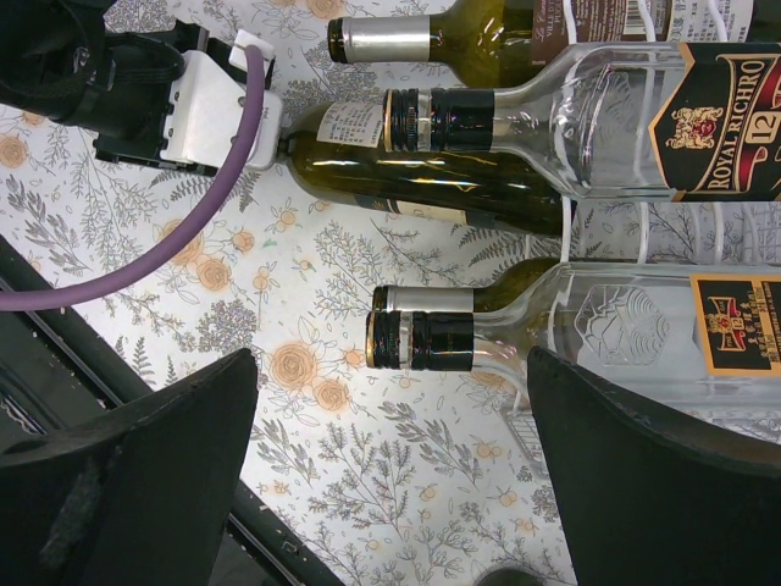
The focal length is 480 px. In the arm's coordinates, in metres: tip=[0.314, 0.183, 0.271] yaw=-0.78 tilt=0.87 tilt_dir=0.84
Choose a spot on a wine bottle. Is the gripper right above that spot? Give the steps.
Wine bottle: at (332, 149)
Spot straight below the gripper: (401, 339)
Error right in the picture ≈ -0.050 m
Error up in the picture ≈ 0.120 m
Picture right, in the arm's axes = (cos(yaw), sin(yaw)) = (cos(-0.78), sin(-0.78)) = (0.711, -0.703)
Picture up, in the arm's axes = (-sin(yaw), cos(yaw)) = (0.703, 0.711)
Move = error right × picture right + error up × picture up = -0.050 × (0.711, -0.703) + 0.120 × (0.703, 0.711) = (0.049, 0.120) m
Goal = tip + move = (0.314, 0.183) + (0.049, 0.120) = (0.363, 0.303) m
Length of the move = √(0.049² + 0.120²) = 0.130 m
Lined up (within 0.02 m)? 0.130 ≥ 0.02, so no
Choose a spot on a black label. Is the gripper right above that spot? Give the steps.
Black label: at (714, 133)
Spot straight below the gripper: (401, 339)
Error right in the picture ≈ 0.130 m
Error up in the picture ≈ 0.085 m
Picture right, in the arm's axes = (cos(yaw), sin(yaw)) = (cos(-0.78), sin(-0.78)) = (0.711, -0.703)
Picture up, in the arm's axes = (-sin(yaw), cos(yaw)) = (0.703, 0.711)
Move = error right × picture right + error up × picture up = 0.130 × (0.711, -0.703) + 0.085 × (0.703, 0.711) = (0.152, -0.031) m
Goal = tip + move = (0.314, 0.183) + (0.152, -0.031) = (0.466, 0.152) m
Length of the move = √(0.152² + (-0.031)²) = 0.155 m
Lined up (within 0.02 m)? 0.155 ≥ 0.02, so no
